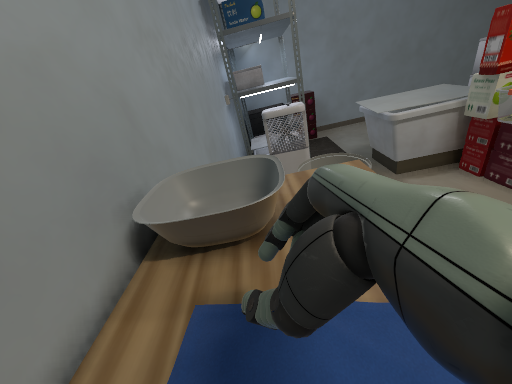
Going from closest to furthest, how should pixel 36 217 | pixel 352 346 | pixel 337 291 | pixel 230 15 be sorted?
1. pixel 337 291
2. pixel 352 346
3. pixel 36 217
4. pixel 230 15

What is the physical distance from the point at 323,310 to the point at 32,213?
35.8cm

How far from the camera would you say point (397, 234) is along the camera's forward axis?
6.7 cm

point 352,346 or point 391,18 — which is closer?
point 352,346

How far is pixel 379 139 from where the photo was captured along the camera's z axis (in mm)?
1913

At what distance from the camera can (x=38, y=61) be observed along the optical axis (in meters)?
0.31

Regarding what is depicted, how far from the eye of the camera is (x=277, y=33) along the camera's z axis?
85.99 inches

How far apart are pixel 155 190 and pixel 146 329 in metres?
0.27

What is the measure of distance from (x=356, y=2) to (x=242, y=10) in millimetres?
1922

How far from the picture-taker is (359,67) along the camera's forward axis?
3.04m

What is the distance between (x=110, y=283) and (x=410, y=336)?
0.43 meters

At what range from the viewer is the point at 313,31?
2836 millimetres

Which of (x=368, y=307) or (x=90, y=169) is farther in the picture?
(x=90, y=169)

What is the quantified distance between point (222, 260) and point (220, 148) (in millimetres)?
1097

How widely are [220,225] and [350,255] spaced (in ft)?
0.94

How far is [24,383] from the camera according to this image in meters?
0.23

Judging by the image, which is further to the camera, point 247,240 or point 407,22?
point 407,22

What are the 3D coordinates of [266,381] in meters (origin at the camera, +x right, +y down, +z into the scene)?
(0.011, 0.190, 0.210)

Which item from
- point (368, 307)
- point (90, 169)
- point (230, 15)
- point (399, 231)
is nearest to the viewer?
point (399, 231)

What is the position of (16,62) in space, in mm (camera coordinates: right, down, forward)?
(-322, -174, 281)

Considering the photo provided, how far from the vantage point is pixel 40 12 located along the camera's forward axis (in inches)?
12.94

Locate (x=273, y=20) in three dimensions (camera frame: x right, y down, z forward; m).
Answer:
(0.136, -1.329, 1.623)

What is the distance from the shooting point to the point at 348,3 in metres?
2.70
